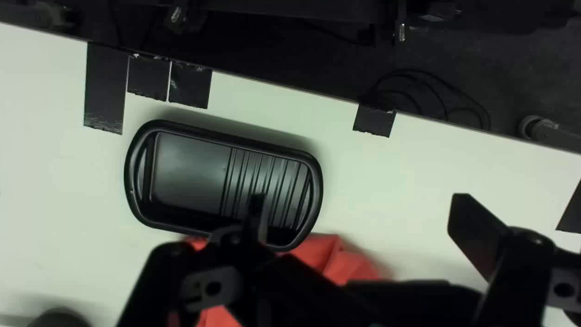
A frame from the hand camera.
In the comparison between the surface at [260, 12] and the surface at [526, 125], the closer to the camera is the surface at [260, 12].
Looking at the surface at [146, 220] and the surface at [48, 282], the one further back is the surface at [48, 282].
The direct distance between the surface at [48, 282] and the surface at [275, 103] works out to 18.2in.
